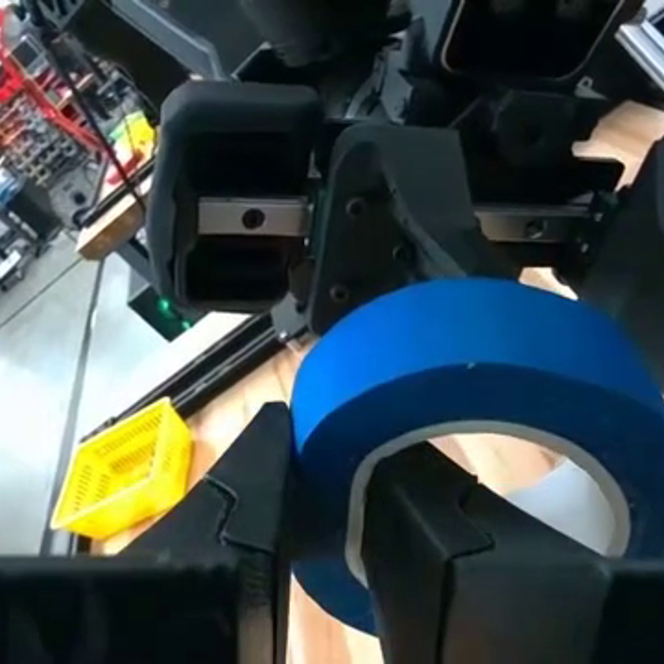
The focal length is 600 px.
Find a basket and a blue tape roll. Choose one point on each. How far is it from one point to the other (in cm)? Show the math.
Basket: pixel (130, 463), depth: about 71.6 cm
Blue tape roll: pixel (482, 353), depth: about 7.9 cm
Difference across the image: about 25.4 cm
Depth difference = 71.6 - 7.9 = 63.7 cm
Total distance = sqrt(difference across the image^2 + depth difference^2) = sqrt(25.4^2 + 63.7^2) = 68.6 cm
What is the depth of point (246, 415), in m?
0.647
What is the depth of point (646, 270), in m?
0.132
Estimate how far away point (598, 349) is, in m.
0.084
